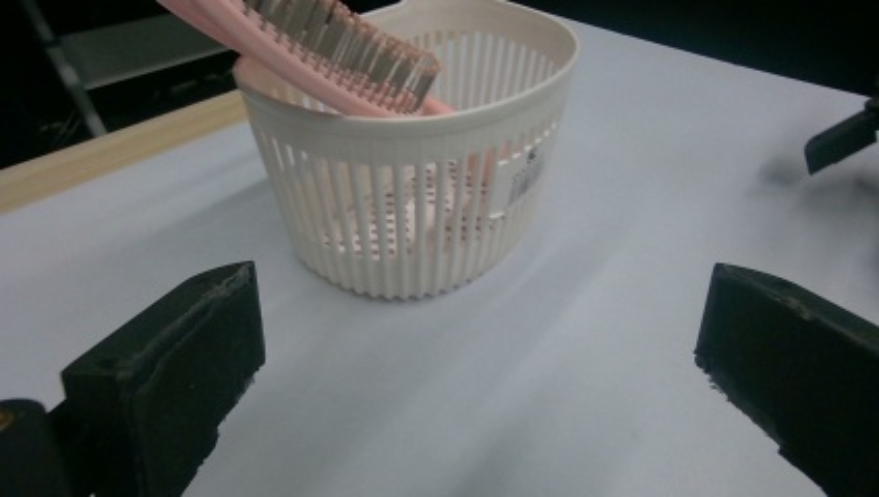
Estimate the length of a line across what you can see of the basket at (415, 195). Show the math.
True size: about 14.2 cm
Opposite edges: (277, 202), (572, 92)
Size in pixels = sqrt((572 - 277)^2 + (202 - 92)^2) = 315 px
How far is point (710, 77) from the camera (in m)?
0.44
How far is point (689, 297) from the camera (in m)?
0.23
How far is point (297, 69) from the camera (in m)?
0.14
